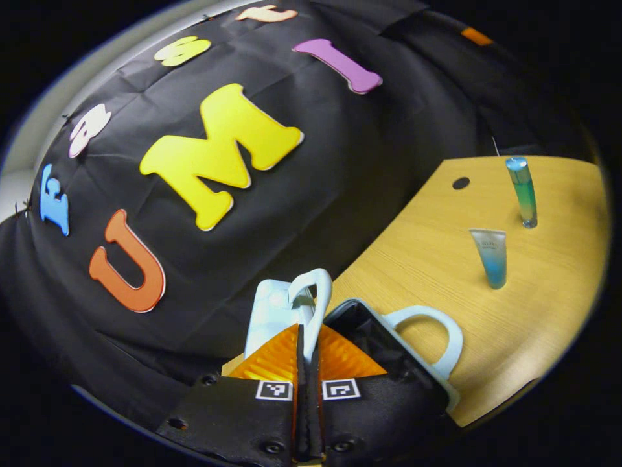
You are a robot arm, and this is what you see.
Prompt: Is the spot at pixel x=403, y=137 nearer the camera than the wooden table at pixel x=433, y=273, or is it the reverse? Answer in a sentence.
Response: In this photo, of the spot at pixel x=403, y=137 and the wooden table at pixel x=433, y=273, the one closer to the camera is the wooden table at pixel x=433, y=273.

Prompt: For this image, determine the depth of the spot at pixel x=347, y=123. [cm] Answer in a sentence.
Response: The image puts the spot at pixel x=347, y=123 at a depth of 46 centimeters.

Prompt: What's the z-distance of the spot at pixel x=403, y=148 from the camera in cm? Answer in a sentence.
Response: The distance between the camera and the spot at pixel x=403, y=148 comes out to 52 centimeters.

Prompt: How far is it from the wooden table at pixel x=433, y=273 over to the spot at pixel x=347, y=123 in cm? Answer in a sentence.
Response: Measured point to point, the wooden table at pixel x=433, y=273 and the spot at pixel x=347, y=123 are 45 centimeters apart.

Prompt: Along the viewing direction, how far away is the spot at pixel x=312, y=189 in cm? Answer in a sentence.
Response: The spot at pixel x=312, y=189 sits 48 centimeters from the camera.

